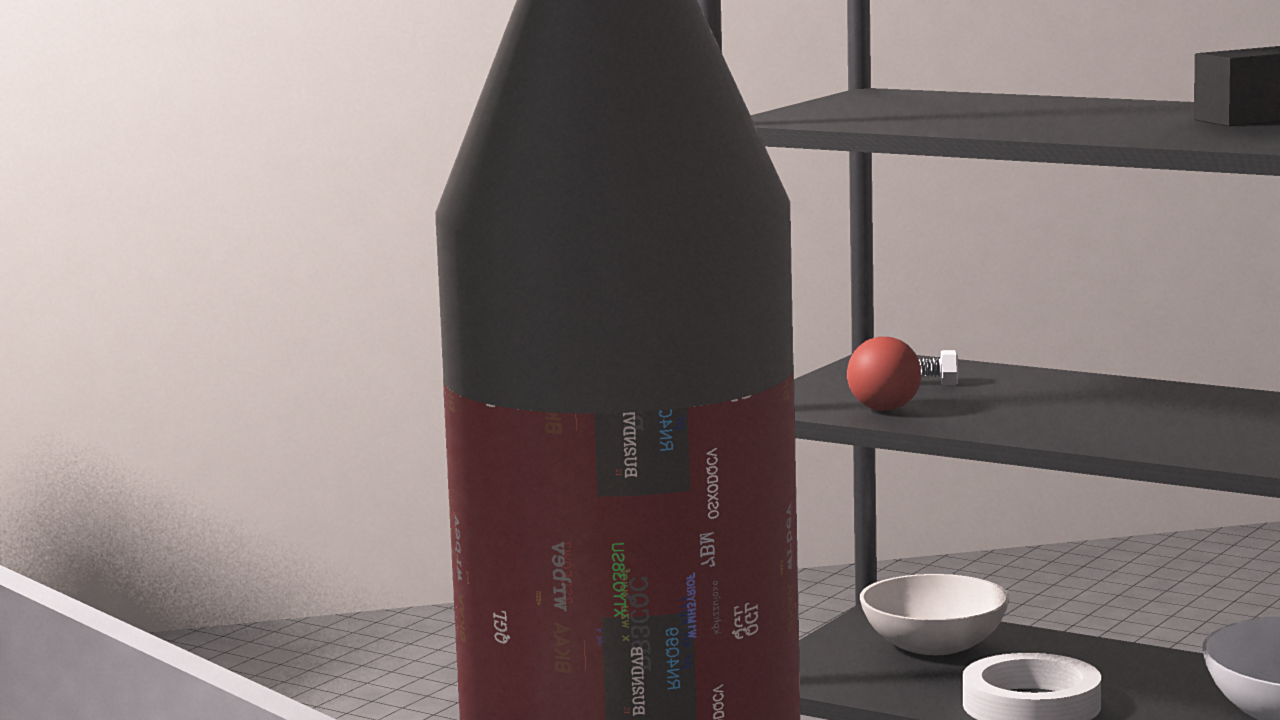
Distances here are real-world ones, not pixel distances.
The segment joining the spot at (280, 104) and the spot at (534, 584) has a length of 121.7 inches.
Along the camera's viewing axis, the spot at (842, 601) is 146.8 inches out.
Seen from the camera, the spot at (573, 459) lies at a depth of 21.2 inches.
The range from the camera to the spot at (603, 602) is 21.4 inches.
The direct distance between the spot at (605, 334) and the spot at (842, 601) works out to 127.2 inches.
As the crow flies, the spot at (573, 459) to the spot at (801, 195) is 127.9 inches.
